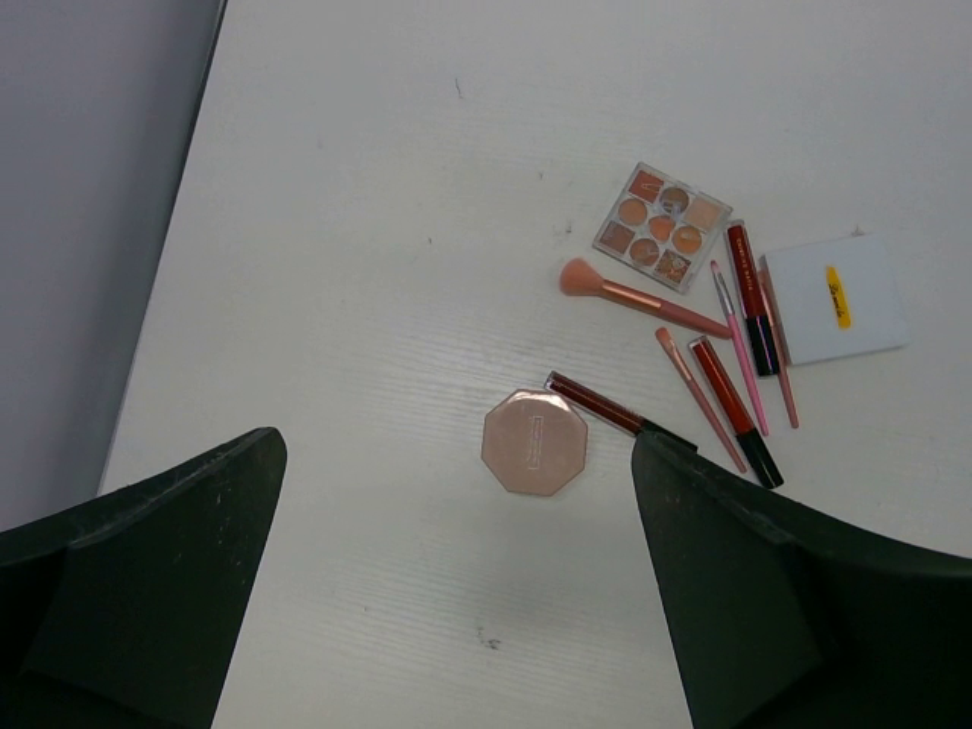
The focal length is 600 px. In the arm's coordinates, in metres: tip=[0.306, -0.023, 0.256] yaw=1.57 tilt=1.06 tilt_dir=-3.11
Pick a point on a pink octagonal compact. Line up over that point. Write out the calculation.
Pink octagonal compact: pixel (533, 442)
Where the gripper would land: (492, 464)
Offset right in the picture ~ 0.024 m
Offset up in the picture ~ 0.013 m
Picture right, in the arm's axes = (cos(yaw), sin(yaw)) = (cos(1.57), sin(1.57)) = (0.001, 1.000)
Picture up, in the arm's axes = (-sin(yaw), cos(yaw)) = (-1.000, 0.001)
Move = offset right * picture right + offset up * picture up = 0.024 * (0.001, 1.000) + 0.013 * (-1.000, 0.001) = (-0.013, 0.024) m
Target = tip + move = (0.306, -0.023) + (-0.013, 0.024) = (0.293, 0.001) m
Distance to move = sqrt((-0.013)**2 + 0.024**2) = 0.027 m
Lined up already (within 0.02 m)? 0.027 >= 0.02, so no
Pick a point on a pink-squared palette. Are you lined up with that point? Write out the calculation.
Pink-squared palette: pixel (661, 225)
Where the gripper would land: (492, 464)
Offset right in the picture ~ 0.111 m
Offset up in the picture ~ 0.156 m
Picture right, in the arm's axes = (cos(yaw), sin(yaw)) = (cos(1.57), sin(1.57)) = (0.001, 1.000)
Picture up, in the arm's axes = (-sin(yaw), cos(yaw)) = (-1.000, 0.001)
Move = offset right * picture right + offset up * picture up = 0.111 * (0.001, 1.000) + 0.156 * (-1.000, 0.001) = (-0.156, 0.111) m
Target = tip + move = (0.306, -0.023) + (-0.156, 0.111) = (0.150, 0.088) m
Distance to move = sqrt((-0.156)**2 + 0.111**2) = 0.191 m
Lined up (within 0.02 m)? 0.191 >= 0.02, so no
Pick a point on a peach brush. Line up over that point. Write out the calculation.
Peach brush: pixel (638, 298)
Where the gripper would land: (492, 464)
Offset right in the picture ~ 0.094 m
Offset up in the picture ~ 0.106 m
Picture right, in the arm's axes = (cos(yaw), sin(yaw)) = (cos(1.57), sin(1.57)) = (0.001, 1.000)
Picture up, in the arm's axes = (-sin(yaw), cos(yaw)) = (-1.000, 0.001)
Move = offset right * picture right + offset up * picture up = 0.094 * (0.001, 1.000) + 0.106 * (-1.000, 0.001) = (-0.106, 0.094) m
Target = tip + move = (0.306, -0.023) + (-0.106, 0.094) = (0.200, 0.071) m
Distance to move = sqrt((-0.106)**2 + 0.094**2) = 0.142 m
Lined up already (within 0.02 m)? 0.142 >= 0.02, so no
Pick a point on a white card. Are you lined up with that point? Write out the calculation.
White card: pixel (833, 298)
Where the gripper would land: (492, 464)
Offset right in the picture ~ 0.215 m
Offset up in the picture ~ 0.103 m
Picture right, in the arm's axes = (cos(yaw), sin(yaw)) = (cos(1.57), sin(1.57)) = (0.001, 1.000)
Picture up, in the arm's axes = (-sin(yaw), cos(yaw)) = (-1.000, 0.001)
Move = offset right * picture right + offset up * picture up = 0.215 * (0.001, 1.000) + 0.103 * (-1.000, 0.001) = (-0.103, 0.215) m
Target = tip + move = (0.306, -0.023) + (-0.103, 0.215) = (0.203, 0.192) m
Distance to move = sqrt((-0.103)**2 + 0.215**2) = 0.238 m
Lined up (within 0.02 m)? 0.238 >= 0.02, so no
